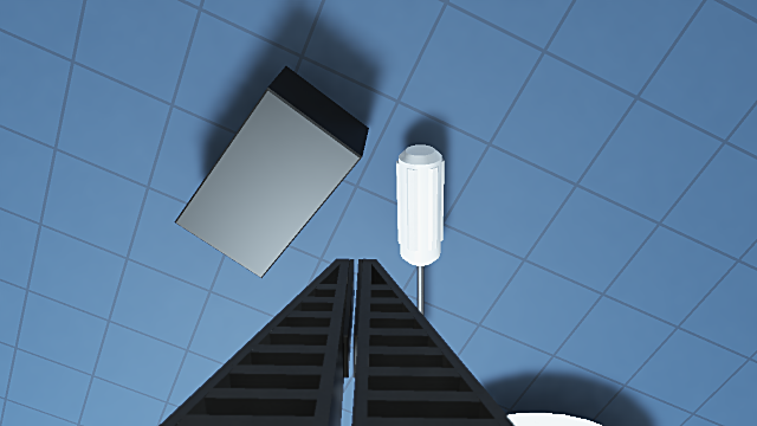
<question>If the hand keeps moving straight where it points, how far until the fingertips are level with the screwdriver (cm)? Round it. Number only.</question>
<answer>11</answer>
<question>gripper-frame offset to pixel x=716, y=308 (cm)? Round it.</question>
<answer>17 right / 9 down / 12 forward</answer>
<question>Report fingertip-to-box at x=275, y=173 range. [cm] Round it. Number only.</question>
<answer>10</answer>
